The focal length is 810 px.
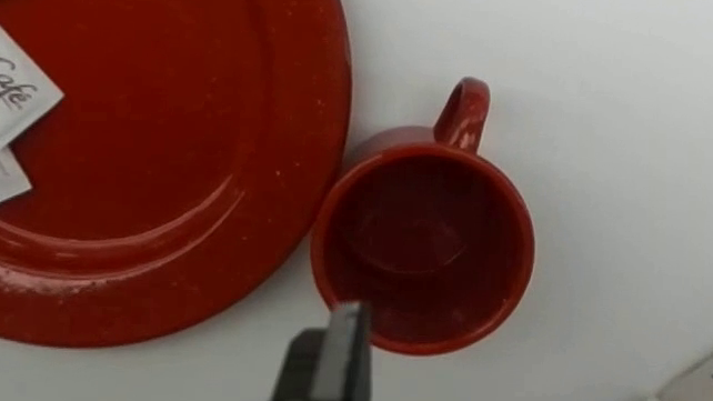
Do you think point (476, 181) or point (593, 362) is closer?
point (476, 181)

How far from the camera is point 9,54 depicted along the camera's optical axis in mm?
399

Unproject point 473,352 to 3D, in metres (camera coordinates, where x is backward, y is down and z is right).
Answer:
(-0.436, 0.083, 0.064)

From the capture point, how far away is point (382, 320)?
0.36 metres

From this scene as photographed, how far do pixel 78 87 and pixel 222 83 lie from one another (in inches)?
2.65

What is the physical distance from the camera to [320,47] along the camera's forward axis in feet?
1.25

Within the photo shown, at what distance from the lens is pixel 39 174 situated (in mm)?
413

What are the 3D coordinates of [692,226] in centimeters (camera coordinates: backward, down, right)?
(-41.6, 1.3, 17.8)

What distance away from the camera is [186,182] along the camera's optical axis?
1.354 feet

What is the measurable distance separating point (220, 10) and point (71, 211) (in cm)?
12.4

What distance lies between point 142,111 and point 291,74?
2.97 inches

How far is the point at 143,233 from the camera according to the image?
41.9cm

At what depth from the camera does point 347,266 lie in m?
0.39

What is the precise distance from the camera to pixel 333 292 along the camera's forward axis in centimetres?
34.8

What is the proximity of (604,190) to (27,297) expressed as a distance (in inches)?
11.52
